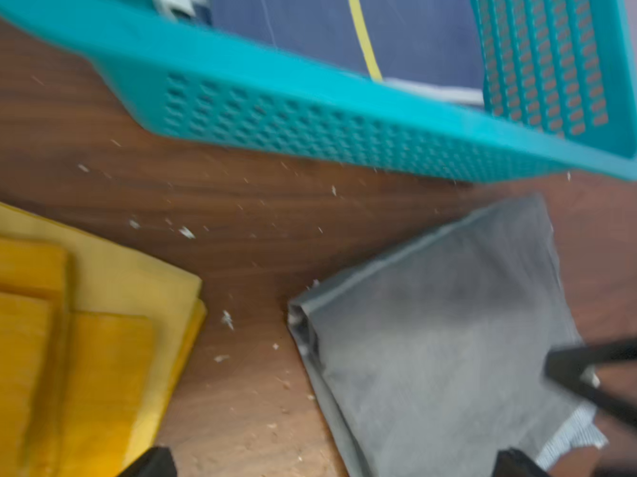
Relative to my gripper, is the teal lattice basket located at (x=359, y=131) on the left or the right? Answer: right
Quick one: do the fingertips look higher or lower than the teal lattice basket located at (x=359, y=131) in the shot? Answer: lower
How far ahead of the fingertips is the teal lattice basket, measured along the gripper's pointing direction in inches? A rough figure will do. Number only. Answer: 4
